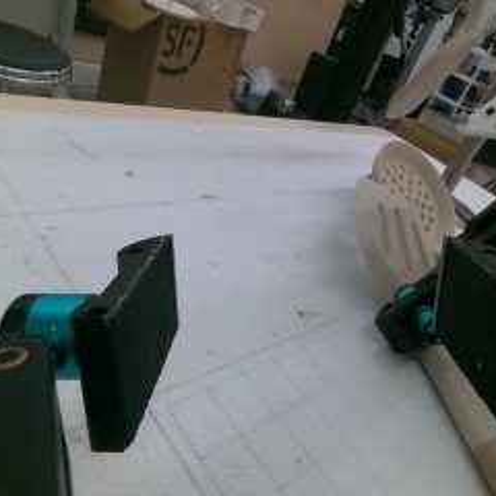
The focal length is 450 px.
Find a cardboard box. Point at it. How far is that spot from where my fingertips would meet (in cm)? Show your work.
Where the fingertips would meet: pixel (302, 277), depth ~ 11.4 cm
Cardboard box: pixel (172, 56), depth ~ 167.7 cm
Ahead = object depth - fingertip depth = 167.7 - 11.4 = 156.3 cm
Right of the fingertips ~ -35.5 cm
Down from the fingertips ~ -72.5 cm
Straight-line distance = sqrt(ahead**2 + right**2 + down**2) = sqrt(156.3**2 + (-35.5)**2 + (-72.5)**2) = 175.9 cm
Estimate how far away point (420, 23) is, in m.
3.308
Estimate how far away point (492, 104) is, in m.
0.227
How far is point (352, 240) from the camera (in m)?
0.349
